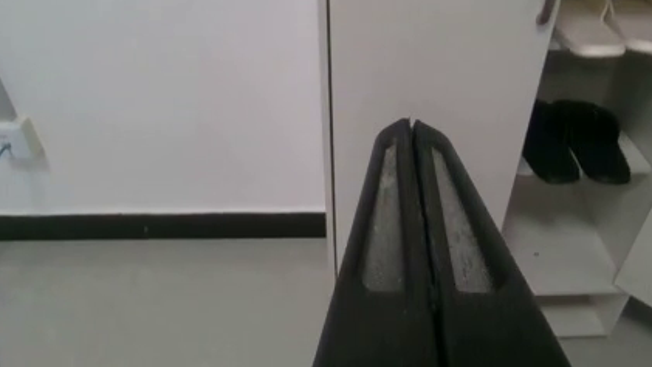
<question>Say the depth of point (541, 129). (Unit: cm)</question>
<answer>78</answer>
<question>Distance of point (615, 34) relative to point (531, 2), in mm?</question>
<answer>165</answer>
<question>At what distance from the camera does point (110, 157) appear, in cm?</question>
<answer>97</answer>
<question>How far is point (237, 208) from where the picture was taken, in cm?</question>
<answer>105</answer>
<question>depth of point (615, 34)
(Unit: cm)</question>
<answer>57</answer>
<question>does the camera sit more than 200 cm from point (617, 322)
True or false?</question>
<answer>false</answer>
